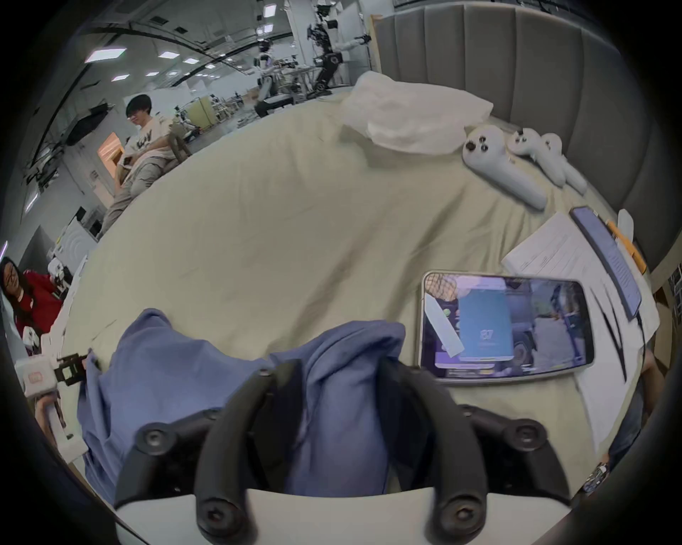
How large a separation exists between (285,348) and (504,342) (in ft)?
0.456

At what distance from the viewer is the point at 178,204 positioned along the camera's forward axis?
0.985 ft

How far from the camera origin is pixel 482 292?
4.42 inches

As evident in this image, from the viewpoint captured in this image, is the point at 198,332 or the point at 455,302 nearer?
the point at 455,302

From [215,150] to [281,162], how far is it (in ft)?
1.379

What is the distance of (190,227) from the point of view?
234mm

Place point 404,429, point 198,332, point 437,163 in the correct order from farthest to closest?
point 437,163, point 198,332, point 404,429

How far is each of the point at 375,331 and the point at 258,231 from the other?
0.151m

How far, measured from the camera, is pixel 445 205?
0.167 m

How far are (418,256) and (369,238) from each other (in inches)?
1.63

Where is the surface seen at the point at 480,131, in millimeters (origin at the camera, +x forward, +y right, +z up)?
(174, 175, 179)

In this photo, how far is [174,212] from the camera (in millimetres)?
286

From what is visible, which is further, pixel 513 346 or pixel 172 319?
pixel 172 319

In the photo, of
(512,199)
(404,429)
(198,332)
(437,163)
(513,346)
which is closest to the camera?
(404,429)

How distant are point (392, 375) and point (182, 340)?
17.1cm

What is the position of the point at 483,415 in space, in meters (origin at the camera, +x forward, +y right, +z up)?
(0.053, 0.055, -0.055)

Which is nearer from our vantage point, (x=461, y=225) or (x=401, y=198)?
(x=461, y=225)

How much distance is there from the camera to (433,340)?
105mm

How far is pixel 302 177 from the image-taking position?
0.234 m

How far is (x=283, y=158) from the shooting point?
282 mm

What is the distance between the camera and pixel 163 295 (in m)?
0.172

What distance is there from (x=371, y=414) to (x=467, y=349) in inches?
2.60

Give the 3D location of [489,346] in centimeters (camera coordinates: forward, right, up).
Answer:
(9.4, 8.8, -4.4)
